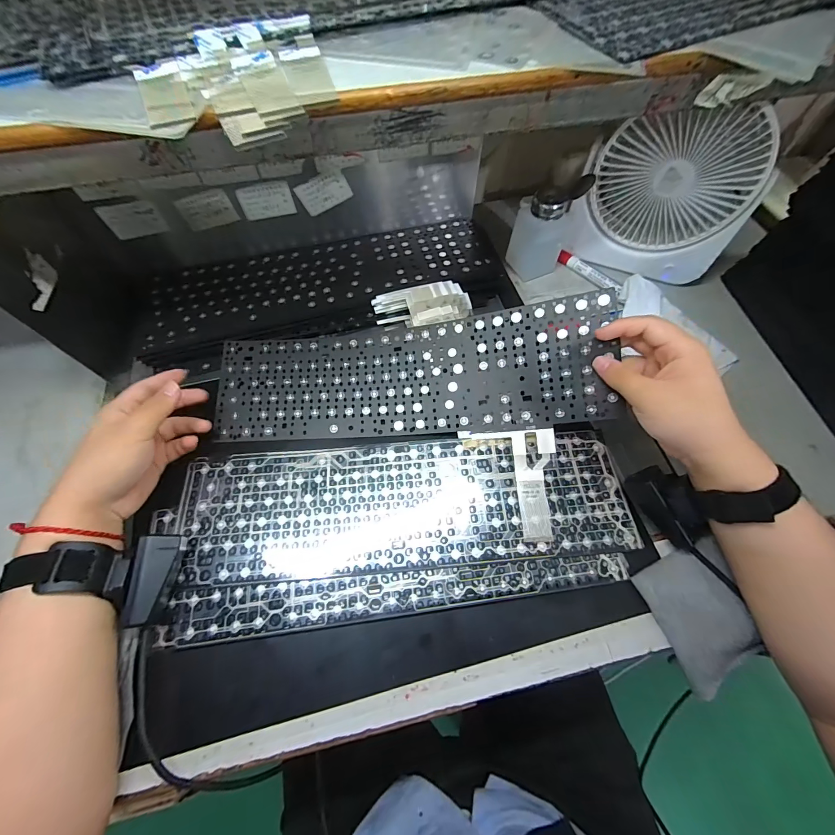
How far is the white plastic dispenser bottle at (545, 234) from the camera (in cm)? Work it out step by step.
Edge pixels: (583, 175), (534, 279)
Actual span ~ 14.8 cm
Span in the image = sqrt((583 - 534)**2 + (279 - 175)**2) = 115 px
Focal length ~ 360 px
Distance from the camera = focal length * actual span / span in the image = 360 * 14.8 / 115 = 46.3 cm
